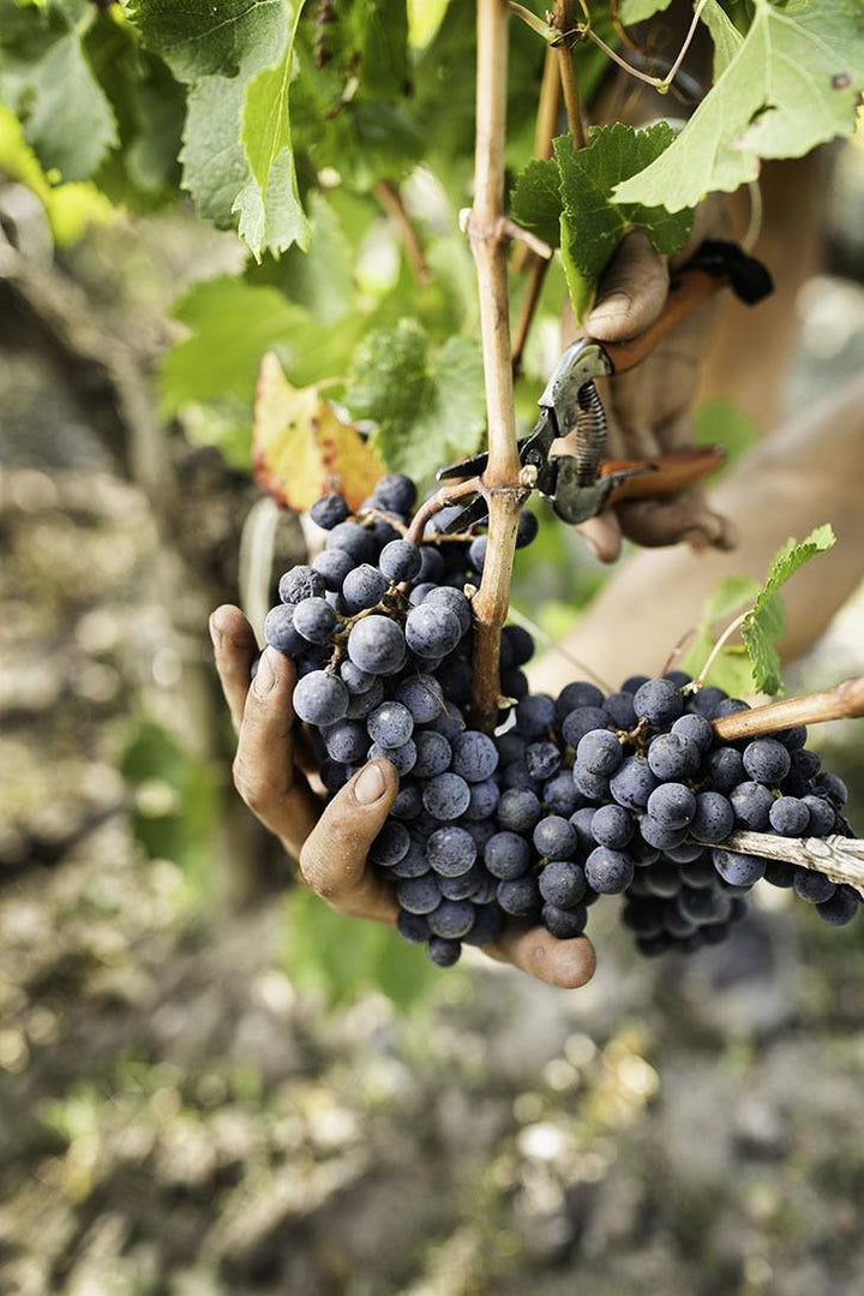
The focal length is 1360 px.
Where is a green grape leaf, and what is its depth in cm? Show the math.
Position in the image: (600, 205)
Opposite edges: (580, 314), (629, 126)
Span in pixels = √((629 - 580)² + (314 - 126)²) = 194 px
Actual span ≈ 7.0 cm
Depth = focal length × actual span / span in pixels = 1360 × 7.0 / 194 = 49.1 cm
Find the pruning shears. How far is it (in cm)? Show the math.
Position in the image: (588, 413)
Opposite edges: (451, 533), (747, 256)
Span in pixels = √((747 - 451)² + (533 - 256)²) = 405 px
Actual span ≈ 16.2 cm
Depth = focal length × actual span / span in pixels = 1360 × 16.2 / 405 = 54.4 cm
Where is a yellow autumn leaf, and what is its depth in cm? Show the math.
Position in the image: (306, 445)
Opposite edges: (258, 371), (359, 506)
Span in pixels = √((359 - 258)² + (506 - 371)²) = 169 px
Actual span ≈ 7.7 cm
Depth = focal length × actual span / span in pixels = 1360 × 7.7 / 169 = 62.0 cm
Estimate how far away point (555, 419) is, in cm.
50.8
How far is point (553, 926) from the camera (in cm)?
50.9
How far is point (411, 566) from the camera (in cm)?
48.6
